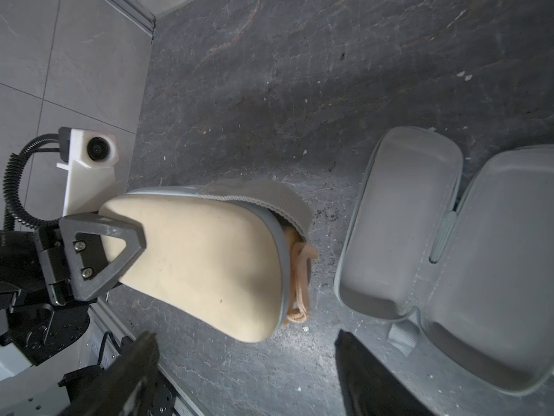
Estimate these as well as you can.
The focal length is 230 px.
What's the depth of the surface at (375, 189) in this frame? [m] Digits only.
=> 0.284
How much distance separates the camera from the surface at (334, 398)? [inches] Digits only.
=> 11.3
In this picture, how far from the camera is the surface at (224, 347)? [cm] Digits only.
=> 36.9
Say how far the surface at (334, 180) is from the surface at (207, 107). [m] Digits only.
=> 0.285
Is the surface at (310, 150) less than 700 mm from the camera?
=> Yes
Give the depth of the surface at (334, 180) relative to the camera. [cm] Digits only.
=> 30.8
